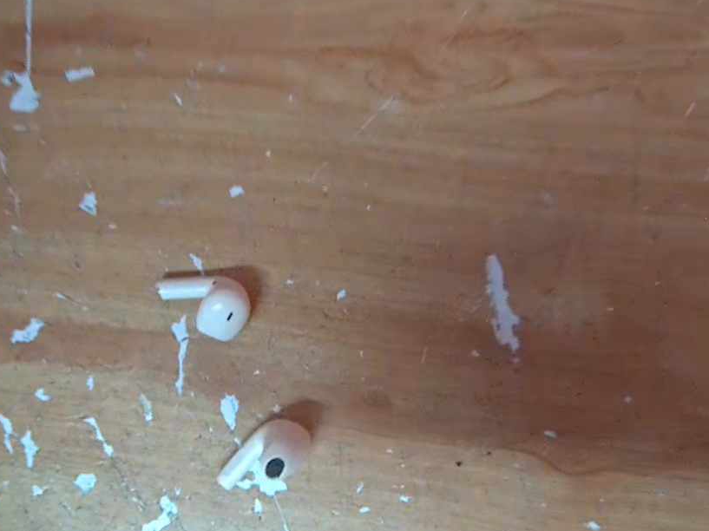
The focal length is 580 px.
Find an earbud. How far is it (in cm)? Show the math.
Location: (223, 314)
Edge pixels: (184, 277), (242, 328)
Size in the image = √((242 − 184)² + (328 − 277)²) = 77 px
Physical size ≈ 2.5 cm
Distance from the camera = focal length × physical size / size in the image = 580 × 2.5 / 77 = 18.8 cm
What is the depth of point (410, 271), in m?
0.188
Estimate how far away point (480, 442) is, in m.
0.181
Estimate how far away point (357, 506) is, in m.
0.182
